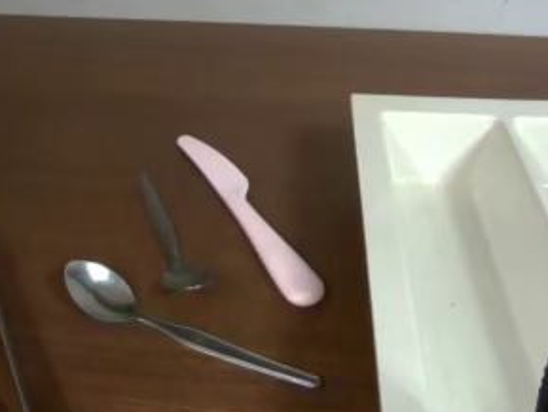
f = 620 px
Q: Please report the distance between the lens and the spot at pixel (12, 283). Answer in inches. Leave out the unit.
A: 13
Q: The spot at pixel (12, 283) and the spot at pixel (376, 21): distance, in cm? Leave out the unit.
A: 42
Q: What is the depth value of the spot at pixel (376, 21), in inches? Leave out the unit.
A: 23
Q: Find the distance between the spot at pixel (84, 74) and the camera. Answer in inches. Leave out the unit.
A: 21
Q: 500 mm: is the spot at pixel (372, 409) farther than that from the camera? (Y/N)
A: N
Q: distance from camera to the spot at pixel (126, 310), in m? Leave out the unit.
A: 0.32
